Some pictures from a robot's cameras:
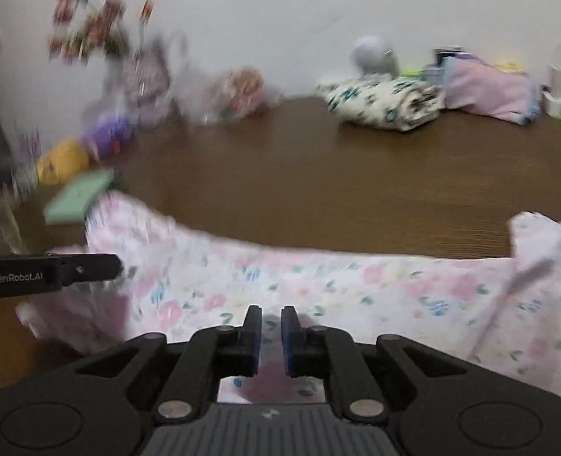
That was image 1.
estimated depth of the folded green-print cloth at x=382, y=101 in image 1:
421 millimetres
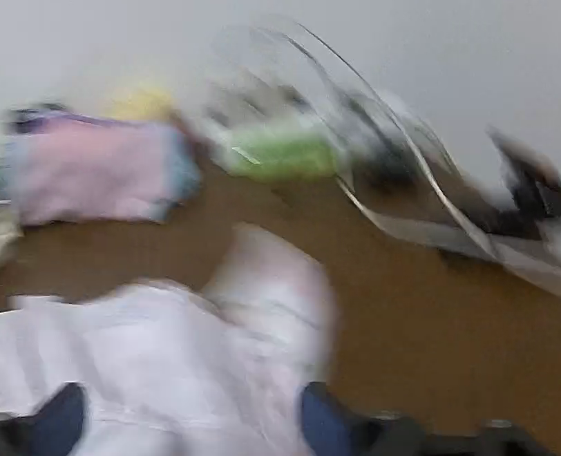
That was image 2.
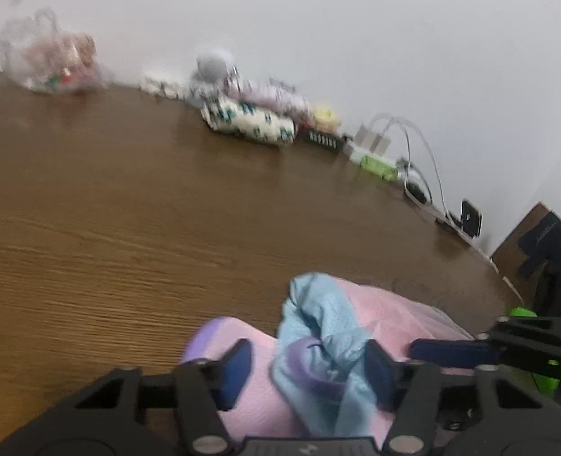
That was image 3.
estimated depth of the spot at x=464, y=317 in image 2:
303 millimetres
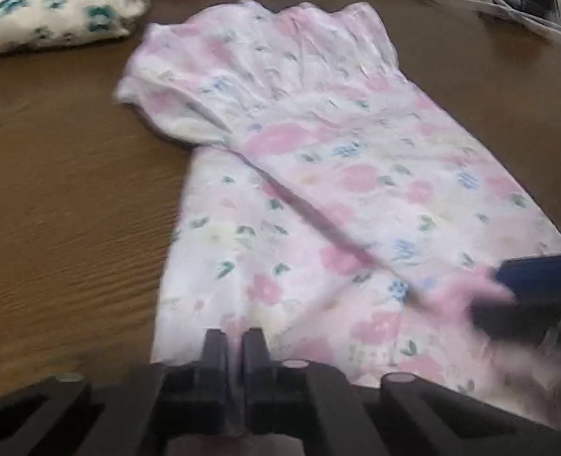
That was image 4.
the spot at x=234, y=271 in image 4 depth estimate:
171 millimetres
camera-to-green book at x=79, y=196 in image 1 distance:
483 millimetres
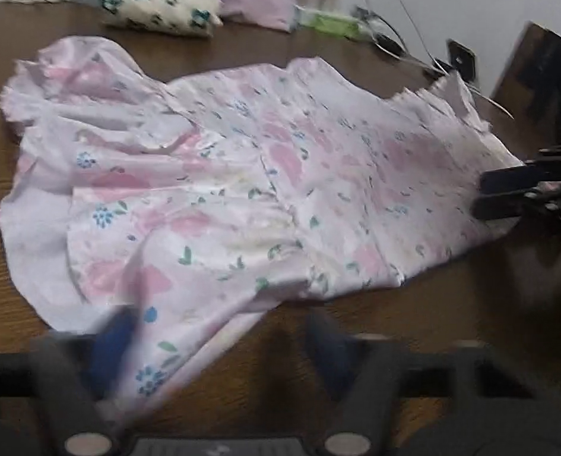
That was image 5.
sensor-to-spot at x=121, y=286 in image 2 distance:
357 millimetres
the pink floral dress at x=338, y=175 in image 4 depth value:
211 millimetres
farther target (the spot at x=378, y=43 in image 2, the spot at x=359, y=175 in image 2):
The spot at x=378, y=43 in image 2
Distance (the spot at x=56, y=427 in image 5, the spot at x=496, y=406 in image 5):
78 millimetres
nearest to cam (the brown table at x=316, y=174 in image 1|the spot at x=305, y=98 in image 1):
The brown table at x=316, y=174 in image 1
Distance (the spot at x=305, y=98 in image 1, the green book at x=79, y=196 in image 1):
524 millimetres
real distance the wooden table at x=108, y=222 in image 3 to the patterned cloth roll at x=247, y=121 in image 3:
344 millimetres
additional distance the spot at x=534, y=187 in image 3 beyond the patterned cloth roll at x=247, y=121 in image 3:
544 millimetres
